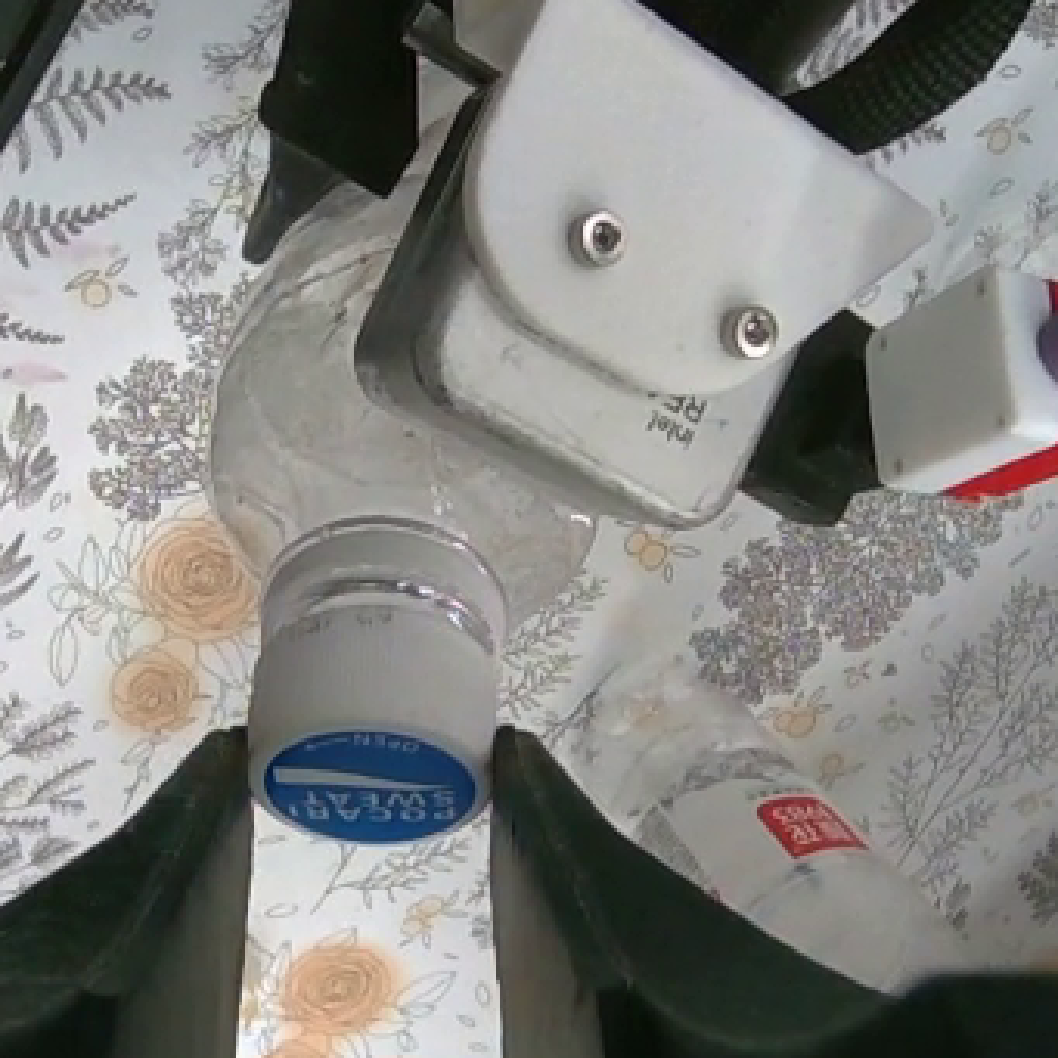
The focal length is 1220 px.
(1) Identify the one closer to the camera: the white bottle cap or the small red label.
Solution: the white bottle cap
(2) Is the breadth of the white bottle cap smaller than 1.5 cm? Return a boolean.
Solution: false
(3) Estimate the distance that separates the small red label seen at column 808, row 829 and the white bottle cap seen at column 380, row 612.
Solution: 23.3 cm
